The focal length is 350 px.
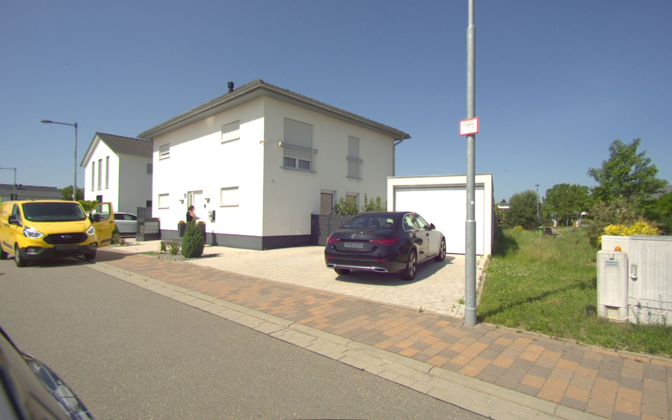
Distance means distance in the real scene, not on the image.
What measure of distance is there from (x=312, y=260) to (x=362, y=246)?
3509 millimetres

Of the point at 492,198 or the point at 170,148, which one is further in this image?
the point at 170,148

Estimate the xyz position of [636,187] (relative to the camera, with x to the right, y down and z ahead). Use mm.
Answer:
(11681, -792, 13354)

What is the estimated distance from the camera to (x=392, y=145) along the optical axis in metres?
19.4

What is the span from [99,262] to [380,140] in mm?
13548

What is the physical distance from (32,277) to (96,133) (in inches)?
880

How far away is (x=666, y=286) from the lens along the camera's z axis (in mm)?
4129

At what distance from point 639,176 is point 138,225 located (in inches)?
920

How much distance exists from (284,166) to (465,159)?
10211 mm

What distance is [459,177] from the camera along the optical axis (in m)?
11.0

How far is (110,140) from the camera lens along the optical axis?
26079mm

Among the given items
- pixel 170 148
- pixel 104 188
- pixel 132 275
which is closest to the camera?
pixel 132 275

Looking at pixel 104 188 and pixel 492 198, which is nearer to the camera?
pixel 492 198

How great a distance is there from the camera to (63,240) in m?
10.3

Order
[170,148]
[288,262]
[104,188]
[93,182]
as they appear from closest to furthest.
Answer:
[288,262] → [170,148] → [104,188] → [93,182]

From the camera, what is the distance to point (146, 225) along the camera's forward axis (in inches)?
742

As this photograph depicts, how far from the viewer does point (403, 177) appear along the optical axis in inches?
465

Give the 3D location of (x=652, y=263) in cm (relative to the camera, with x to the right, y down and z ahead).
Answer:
(388, 64, 421)

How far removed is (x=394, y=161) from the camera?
19231 mm

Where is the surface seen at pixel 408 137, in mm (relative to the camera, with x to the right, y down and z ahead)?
(4291, -3830, 19302)

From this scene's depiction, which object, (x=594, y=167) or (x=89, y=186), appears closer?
(x=594, y=167)

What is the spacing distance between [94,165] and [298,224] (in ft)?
73.9

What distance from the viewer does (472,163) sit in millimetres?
4446
